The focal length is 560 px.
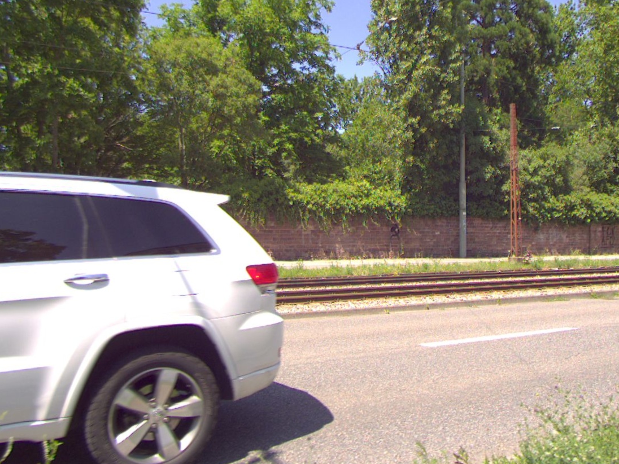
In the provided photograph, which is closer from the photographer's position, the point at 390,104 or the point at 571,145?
the point at 390,104

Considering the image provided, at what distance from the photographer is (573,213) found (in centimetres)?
3244

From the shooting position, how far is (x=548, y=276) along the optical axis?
57.1 feet

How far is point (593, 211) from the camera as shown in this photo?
33362 millimetres

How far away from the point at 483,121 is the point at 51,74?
67.2ft

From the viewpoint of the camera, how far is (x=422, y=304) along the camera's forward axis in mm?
11515

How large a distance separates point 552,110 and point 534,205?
19.4 metres

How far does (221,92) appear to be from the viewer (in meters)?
22.3

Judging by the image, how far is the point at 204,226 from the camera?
370cm

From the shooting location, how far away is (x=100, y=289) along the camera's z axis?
324 centimetres

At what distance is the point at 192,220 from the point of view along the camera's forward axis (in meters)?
3.56

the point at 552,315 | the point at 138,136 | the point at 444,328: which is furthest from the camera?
the point at 138,136

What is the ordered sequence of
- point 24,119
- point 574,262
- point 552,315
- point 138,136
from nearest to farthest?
point 552,315, point 24,119, point 574,262, point 138,136

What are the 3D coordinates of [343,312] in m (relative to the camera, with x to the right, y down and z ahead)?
(0.25, 0.56, 4.05)

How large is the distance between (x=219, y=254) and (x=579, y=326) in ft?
22.8

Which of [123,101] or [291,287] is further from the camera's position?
[123,101]

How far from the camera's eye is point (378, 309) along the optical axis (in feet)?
36.1

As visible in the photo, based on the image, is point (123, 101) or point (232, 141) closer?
point (232, 141)

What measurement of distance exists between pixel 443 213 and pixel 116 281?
2686 cm

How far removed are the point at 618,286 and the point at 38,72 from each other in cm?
1868

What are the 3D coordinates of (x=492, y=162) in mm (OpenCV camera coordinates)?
(9999, -3669, 29679)

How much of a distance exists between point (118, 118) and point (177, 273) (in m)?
31.1

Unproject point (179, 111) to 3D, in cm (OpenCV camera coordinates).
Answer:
(-502, -452, 2193)
